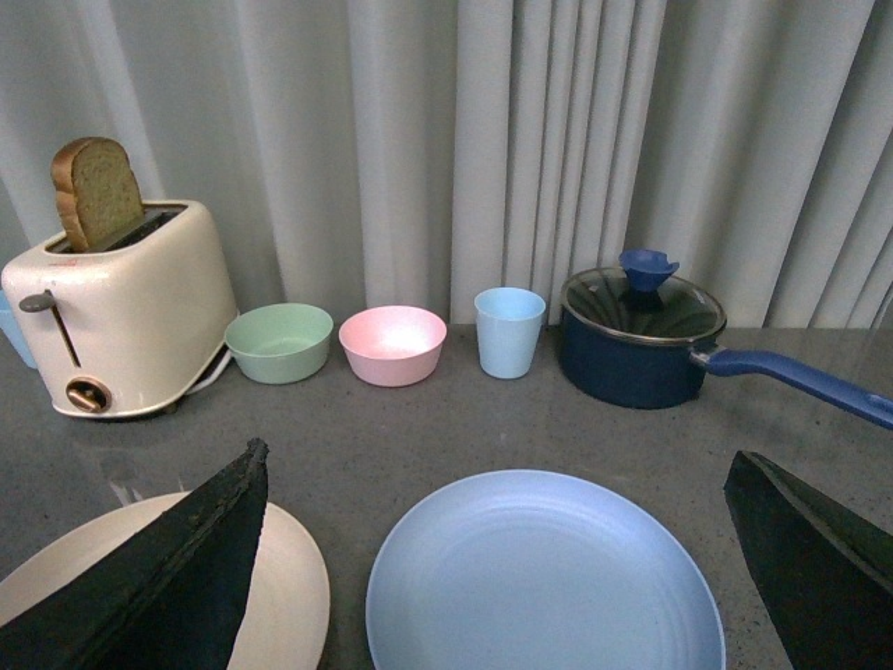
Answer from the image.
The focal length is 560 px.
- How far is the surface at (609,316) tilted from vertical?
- roughly 88°
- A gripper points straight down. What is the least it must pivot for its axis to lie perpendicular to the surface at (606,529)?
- roughly 29°
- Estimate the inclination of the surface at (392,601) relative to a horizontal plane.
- roughly 35°
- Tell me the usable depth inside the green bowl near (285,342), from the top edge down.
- roughly 3.7 cm
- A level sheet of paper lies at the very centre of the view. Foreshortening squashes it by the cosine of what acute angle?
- roughly 59°
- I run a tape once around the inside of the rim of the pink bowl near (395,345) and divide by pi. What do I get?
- roughly 10.4 cm
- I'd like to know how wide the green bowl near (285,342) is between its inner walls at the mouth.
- roughly 10.8 cm
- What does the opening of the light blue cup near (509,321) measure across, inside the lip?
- roughly 7.0 cm
